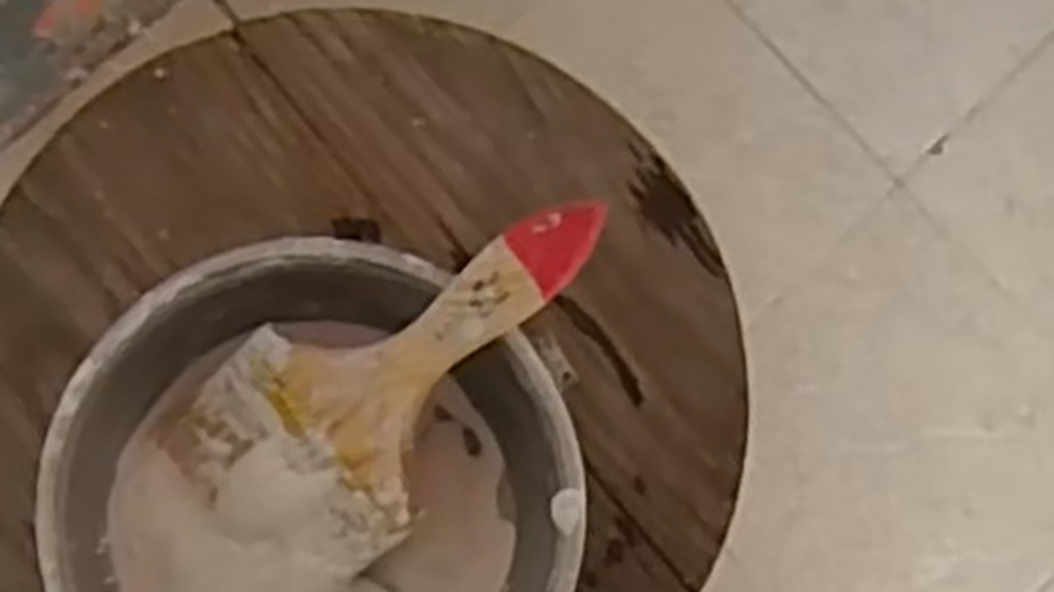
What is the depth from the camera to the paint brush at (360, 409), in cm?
49.1
